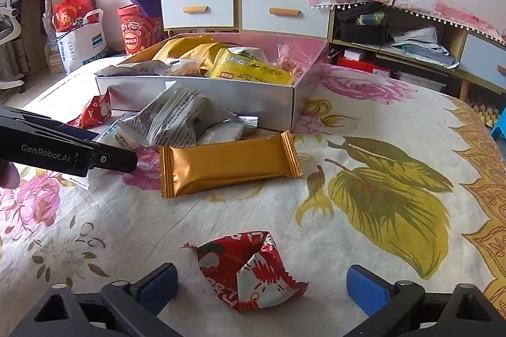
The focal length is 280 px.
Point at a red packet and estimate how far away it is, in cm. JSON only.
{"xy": [244, 267], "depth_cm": 13.2}
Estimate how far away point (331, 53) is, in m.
1.035
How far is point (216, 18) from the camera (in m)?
1.037
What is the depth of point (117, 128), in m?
0.229
